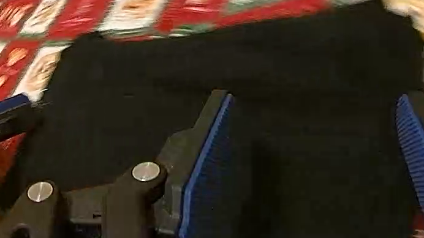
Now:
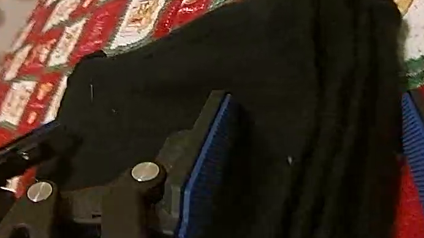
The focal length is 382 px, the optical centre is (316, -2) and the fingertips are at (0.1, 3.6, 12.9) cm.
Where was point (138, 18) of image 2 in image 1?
[133, 5]
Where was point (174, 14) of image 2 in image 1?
[179, 11]
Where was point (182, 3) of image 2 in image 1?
[188, 1]
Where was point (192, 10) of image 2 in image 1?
[201, 10]
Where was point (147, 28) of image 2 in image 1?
[146, 18]
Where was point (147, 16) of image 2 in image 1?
[145, 5]
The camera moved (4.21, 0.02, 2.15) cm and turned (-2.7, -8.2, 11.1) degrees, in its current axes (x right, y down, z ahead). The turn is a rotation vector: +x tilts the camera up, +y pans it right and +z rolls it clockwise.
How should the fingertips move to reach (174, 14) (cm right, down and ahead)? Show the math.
Match in image 1: (179, 11)
Lens distortion: small
With the camera's turn undone = (179, 11) rotated by (2.7, 8.2, -11.1) degrees = (241, 13)
Parallax in x = 241 − 174 = 67 px
Pixels from centre = 241 − 316 = -75 px
Depth = (focal length × move right − pixels from centre × move ahead) / parallax = (382 × 4.21 − (-75) × 2.15) / 67 = (1608.22 − (-161.25)) / 67 = 1769.47 / 67 = 26.4 cm
Right of the camera ≈ -10.3 cm
Down from the camera ≈ 1.2 cm
Offset = (right, down, depth) − fingertips = (-10.3, 1.2, 26.4) − (0.1, 3.6, 12.9) = (-10.4, -2.4, 13.5) cm
Between the fingers? no
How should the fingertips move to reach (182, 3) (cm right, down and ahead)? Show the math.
Match in image 1: (188, 1)
Lens distortion: small
With the camera's turn undone = (188, 1) rotated by (2.7, 8.2, -11.1) degrees = (247, 2)
Parallax in x = 247 − 182 = 65 px
Pixels from centre = 247 − 316 = -69 px
Depth = (focal length × move right − pixels from centre × move ahead) / parallax = (382 × 4.21 − (-69) × 2.15) / 65 = (1608.22 − (-148.35)) / 65 = 1756.57 / 65 = 27.0 cm
Right of the camera ≈ -10.0 cm
Down from the camera ≈ 0.4 cm
Offset = (right, down, depth) − fingertips = (-10.0, 0.4, 27.0) − (0.1, 3.6, 12.9) = (-10.1, -3.2, 14.1) cm
Between the fingers? no
